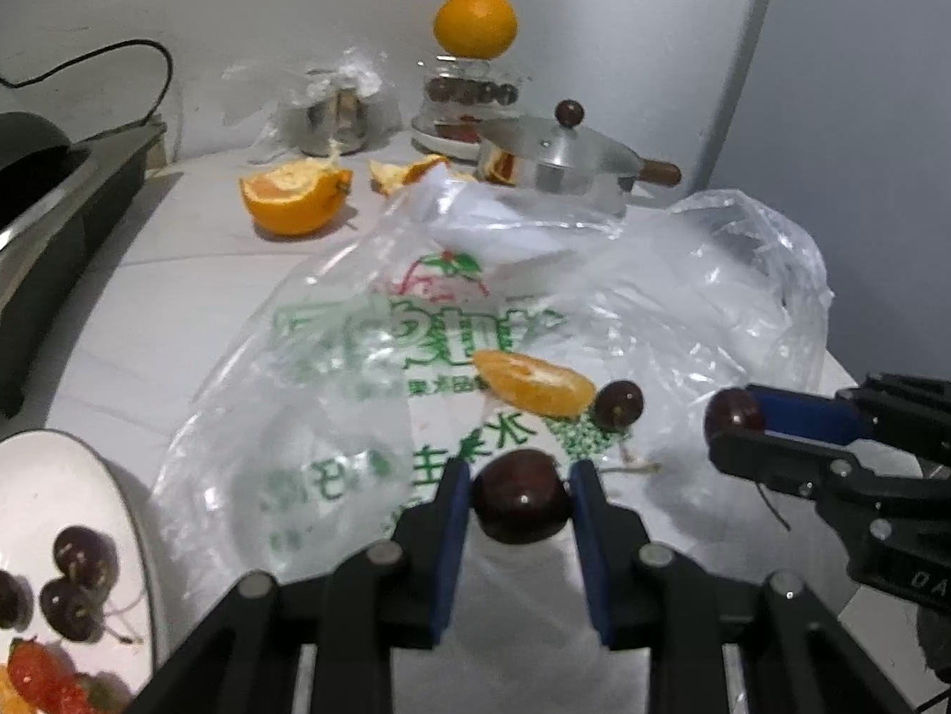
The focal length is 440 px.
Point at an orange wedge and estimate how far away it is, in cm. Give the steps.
Pixel: (533, 384)
Opposite edges: (475, 366), (590, 403)
Span in the image = √((590 - 475)² + (403 - 366)²) = 121 px
Real span ≈ 5.9 cm
Depth = focal length · real span / span in the image = 440 · 5.9 / 121 = 21.5 cm
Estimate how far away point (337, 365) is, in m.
0.205
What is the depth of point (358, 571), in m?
0.071
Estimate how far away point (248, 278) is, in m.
0.264
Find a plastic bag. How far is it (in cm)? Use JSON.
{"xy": [257, 87], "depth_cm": 40.8}
